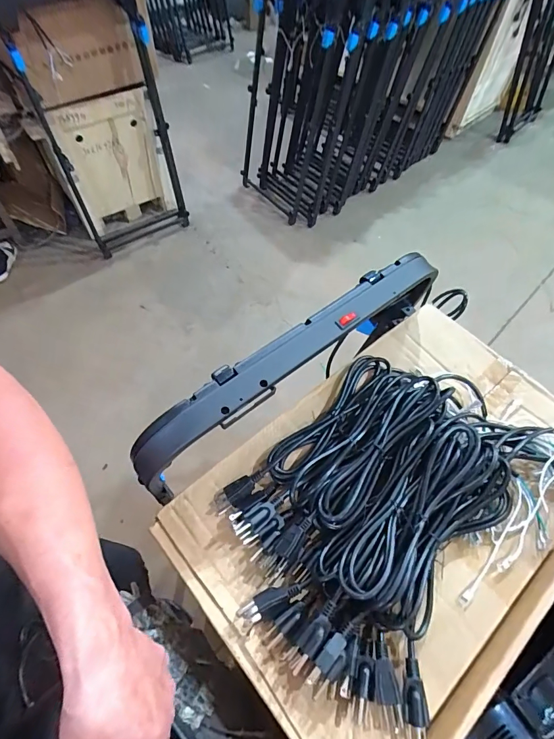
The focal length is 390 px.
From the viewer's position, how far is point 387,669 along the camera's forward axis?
38.2cm

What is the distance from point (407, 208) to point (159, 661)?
7.134 ft

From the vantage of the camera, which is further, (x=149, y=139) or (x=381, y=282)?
(x=149, y=139)

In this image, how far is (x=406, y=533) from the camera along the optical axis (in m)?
0.42

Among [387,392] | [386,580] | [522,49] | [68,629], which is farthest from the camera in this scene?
[522,49]

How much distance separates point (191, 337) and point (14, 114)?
47.44 inches

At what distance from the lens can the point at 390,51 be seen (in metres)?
1.35

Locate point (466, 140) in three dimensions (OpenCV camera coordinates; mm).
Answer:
(1149, -1389, 2365)

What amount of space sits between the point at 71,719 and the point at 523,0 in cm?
252.9

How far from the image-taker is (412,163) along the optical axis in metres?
2.23

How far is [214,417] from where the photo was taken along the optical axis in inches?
15.70

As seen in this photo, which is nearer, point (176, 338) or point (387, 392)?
point (387, 392)

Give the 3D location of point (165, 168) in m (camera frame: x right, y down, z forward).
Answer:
(-0.613, -1.101, 2.139)

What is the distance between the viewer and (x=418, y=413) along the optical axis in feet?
1.65

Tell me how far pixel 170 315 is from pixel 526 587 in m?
1.70

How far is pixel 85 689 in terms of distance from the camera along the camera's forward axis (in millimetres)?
283

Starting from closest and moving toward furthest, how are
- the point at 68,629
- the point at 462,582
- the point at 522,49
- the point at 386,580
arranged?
1. the point at 68,629
2. the point at 386,580
3. the point at 462,582
4. the point at 522,49

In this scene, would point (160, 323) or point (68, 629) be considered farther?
point (160, 323)

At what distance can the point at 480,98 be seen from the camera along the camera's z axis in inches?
82.37

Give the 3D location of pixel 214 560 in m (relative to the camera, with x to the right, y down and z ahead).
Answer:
(-0.073, 0.221, 0.451)

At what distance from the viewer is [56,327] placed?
72.98 inches

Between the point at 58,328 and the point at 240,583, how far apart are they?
1780 millimetres

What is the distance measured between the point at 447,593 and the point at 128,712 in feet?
1.11
